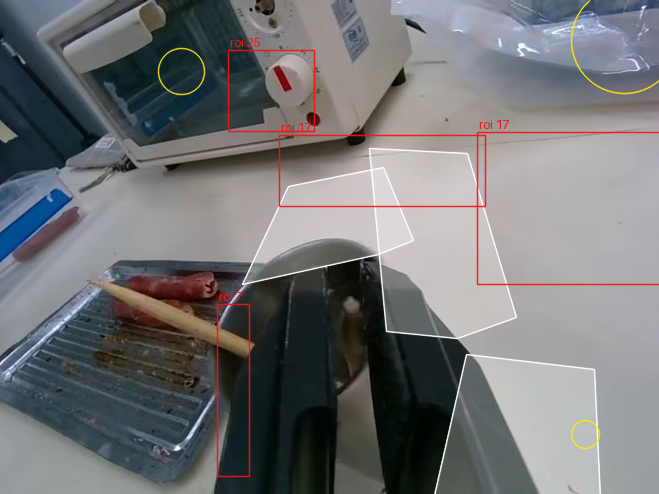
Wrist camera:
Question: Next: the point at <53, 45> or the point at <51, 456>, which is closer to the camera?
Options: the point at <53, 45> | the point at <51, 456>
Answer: the point at <51, 456>

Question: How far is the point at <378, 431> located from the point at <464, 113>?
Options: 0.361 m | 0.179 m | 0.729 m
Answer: 0.361 m

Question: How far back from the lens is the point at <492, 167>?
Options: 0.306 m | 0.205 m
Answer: 0.306 m

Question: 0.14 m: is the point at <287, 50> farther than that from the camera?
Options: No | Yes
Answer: Yes

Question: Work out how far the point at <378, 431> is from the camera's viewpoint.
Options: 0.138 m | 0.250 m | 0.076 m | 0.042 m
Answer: 0.076 m

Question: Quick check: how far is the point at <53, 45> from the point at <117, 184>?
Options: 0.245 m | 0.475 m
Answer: 0.245 m

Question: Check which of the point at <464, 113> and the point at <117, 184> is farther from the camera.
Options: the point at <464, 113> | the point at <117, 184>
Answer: the point at <117, 184>

